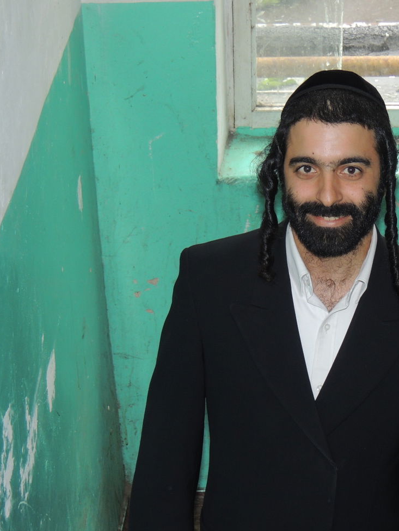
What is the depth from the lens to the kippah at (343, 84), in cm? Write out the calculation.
Edge pixels: (285, 103), (385, 107)
Actual span across the view: about 15.3 cm
Span in the image = sqrt((385 - 285)^2 + (107 - 103)^2) = 100 px
Focal length: about 1320 px
Distance from the camera = focal length * actual span / span in the image = 1320 * 15.3 / 100 = 202.0 cm
